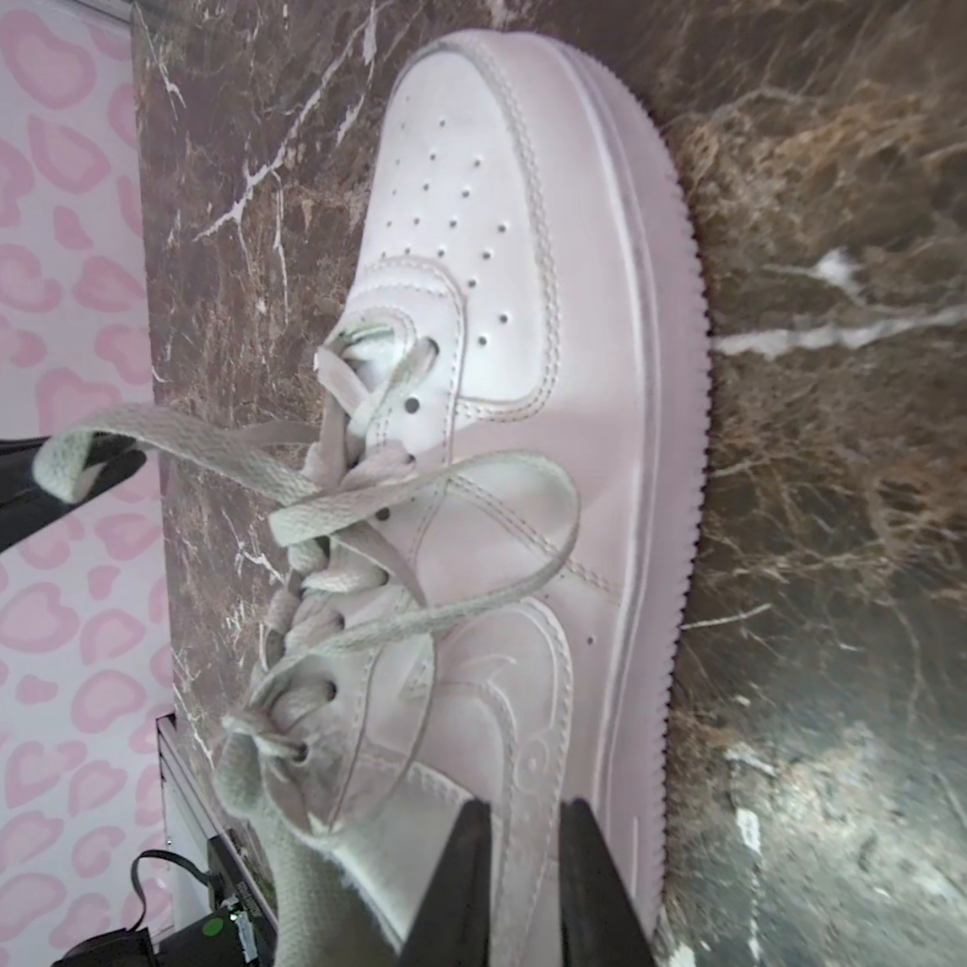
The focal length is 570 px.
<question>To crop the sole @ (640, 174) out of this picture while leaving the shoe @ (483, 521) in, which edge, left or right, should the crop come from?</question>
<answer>right</answer>
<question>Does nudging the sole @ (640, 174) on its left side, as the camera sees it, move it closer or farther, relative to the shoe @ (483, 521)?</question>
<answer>farther</answer>
